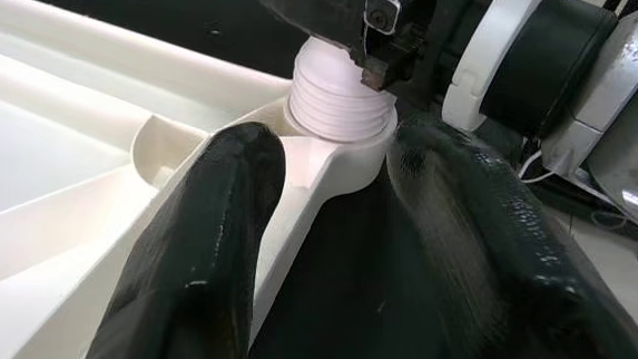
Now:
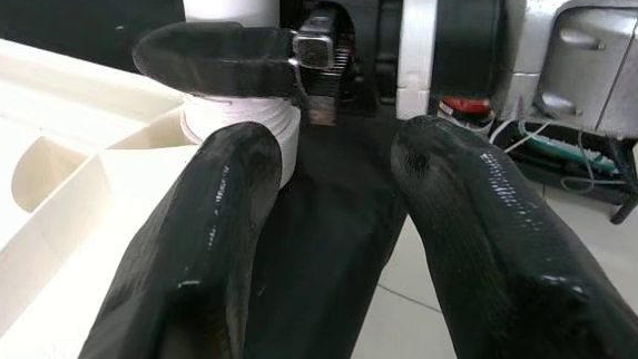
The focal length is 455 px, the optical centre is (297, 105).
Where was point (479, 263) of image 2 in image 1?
on the gripper
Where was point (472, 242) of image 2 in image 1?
on the gripper
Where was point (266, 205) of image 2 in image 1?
on the gripper
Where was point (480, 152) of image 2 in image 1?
on the gripper
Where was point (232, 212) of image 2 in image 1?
on the gripper
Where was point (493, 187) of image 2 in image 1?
on the gripper
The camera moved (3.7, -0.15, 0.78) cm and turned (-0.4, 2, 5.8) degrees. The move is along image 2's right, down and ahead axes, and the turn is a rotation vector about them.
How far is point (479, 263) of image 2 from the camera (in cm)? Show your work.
In image 1: it moves with the camera, so can't triangulate
Estimated depth: about 6.2 cm
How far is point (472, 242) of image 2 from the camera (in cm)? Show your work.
In image 1: it moves with the camera, so can't triangulate
Estimated depth: about 6.4 cm
